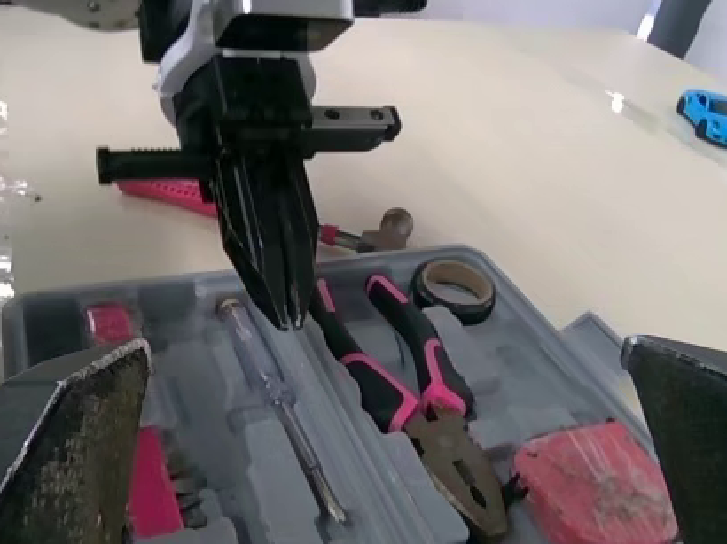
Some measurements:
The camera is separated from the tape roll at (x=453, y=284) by 35.0 cm.
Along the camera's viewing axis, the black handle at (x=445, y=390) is 28.7 cm out.
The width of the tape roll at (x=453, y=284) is 4.1 cm.
